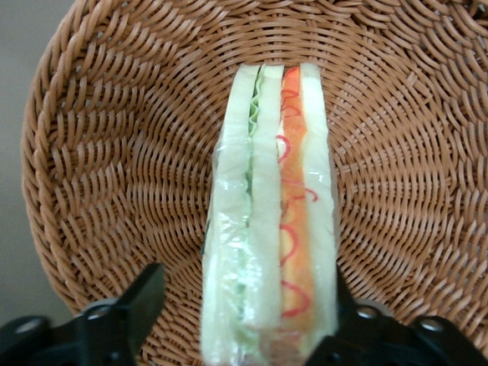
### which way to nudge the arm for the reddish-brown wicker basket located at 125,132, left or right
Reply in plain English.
With respect to the fingers, the reddish-brown wicker basket located at 125,132 is located on the left.

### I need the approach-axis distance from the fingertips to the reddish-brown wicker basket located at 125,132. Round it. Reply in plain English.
Looking down the gripper's axis, the fingertips are behind the reddish-brown wicker basket located at 125,132 by 2 in.

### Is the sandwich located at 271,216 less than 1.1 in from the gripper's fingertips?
no

